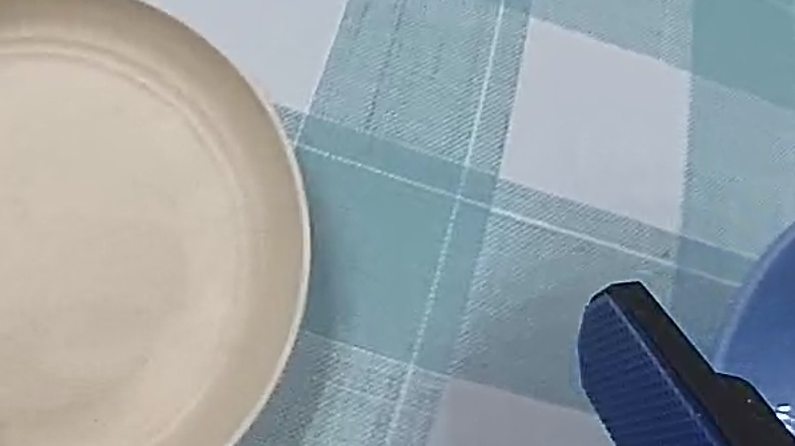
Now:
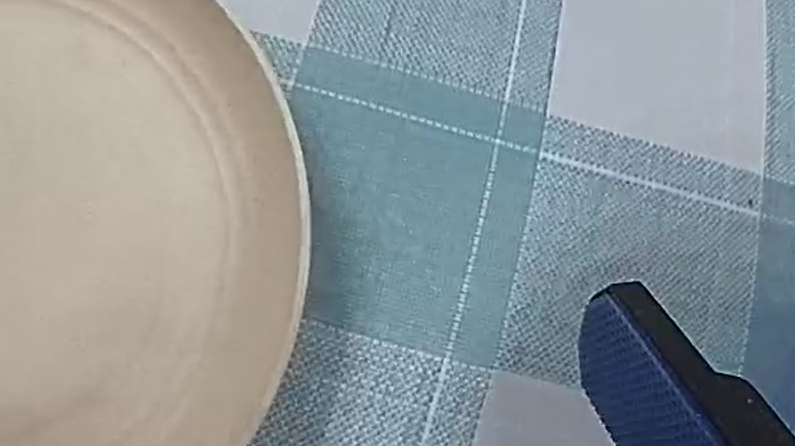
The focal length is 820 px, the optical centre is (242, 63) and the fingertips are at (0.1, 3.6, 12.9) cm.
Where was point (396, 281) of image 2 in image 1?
[371, 302]
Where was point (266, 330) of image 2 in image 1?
[270, 336]
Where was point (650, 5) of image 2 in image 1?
[590, 93]
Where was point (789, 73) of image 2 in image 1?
[706, 151]
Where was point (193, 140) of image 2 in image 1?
[214, 182]
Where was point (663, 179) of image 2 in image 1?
[592, 232]
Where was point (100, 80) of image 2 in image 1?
[137, 130]
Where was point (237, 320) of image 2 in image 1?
[245, 327]
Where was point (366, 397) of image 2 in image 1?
[346, 392]
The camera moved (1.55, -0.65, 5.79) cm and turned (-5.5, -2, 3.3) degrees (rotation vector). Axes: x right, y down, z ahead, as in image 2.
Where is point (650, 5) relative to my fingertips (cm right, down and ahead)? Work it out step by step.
Same point in image 1: (590, 93)
Lens distortion: too large to triangulate
Depth by eye ≈ 24.3 cm
Right of the camera ≈ 13.3 cm
Down from the camera ≈ -1.9 cm
Offset = (right, down, depth) − fingertips = (13.3, -1.9, 24.3) − (0.1, 3.6, 12.9) = (13.2, -5.5, 11.4) cm
If I closed now, would that point be between the fingertips? no
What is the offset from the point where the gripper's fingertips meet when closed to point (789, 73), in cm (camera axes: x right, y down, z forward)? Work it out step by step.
Same point in image 1: (706, 151)
Lens distortion: too large to triangulate
Depth by eye ≈ 23.1 cm
Right of the camera ≈ 18.4 cm
Down from the camera ≈ 0.4 cm
Offset = (right, down, depth) − fingertips = (18.4, 0.4, 23.1) − (0.1, 3.6, 12.9) = (18.3, -3.2, 10.2) cm
If I closed now, would that point be between the fingertips? no
